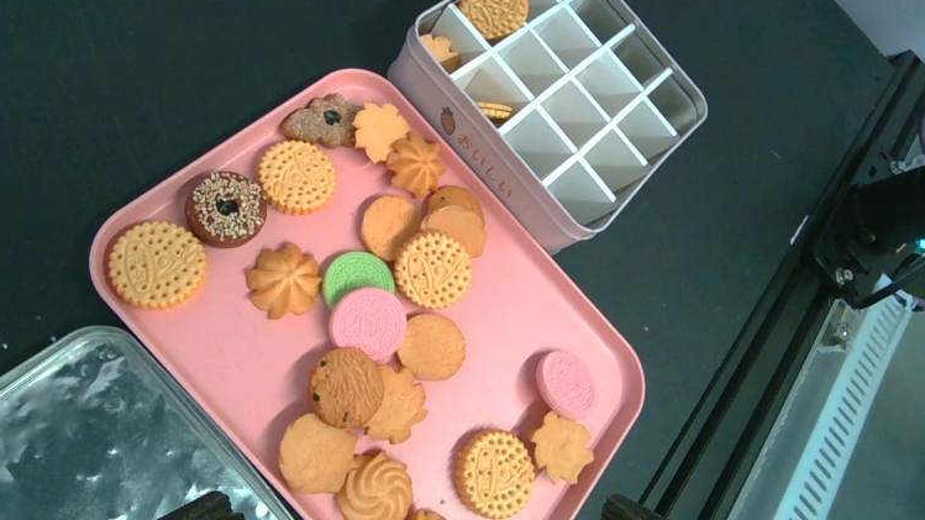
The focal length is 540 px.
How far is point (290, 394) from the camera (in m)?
0.296
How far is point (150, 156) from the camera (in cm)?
31.2
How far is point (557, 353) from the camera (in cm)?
34.7
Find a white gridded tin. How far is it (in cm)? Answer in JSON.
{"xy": [606, 103], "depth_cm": 39.8}
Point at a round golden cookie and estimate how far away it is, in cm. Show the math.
Location: (156, 261)
Opposite edges: (157, 221), (157, 308)
Size in the image = 308 - 221 = 87 px
True size ≈ 4.7 cm
Depth = focal length * true size / size in the image = 540 * 4.7 / 87 = 29.2 cm
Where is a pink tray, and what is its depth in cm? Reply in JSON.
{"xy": [240, 356], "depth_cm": 29.3}
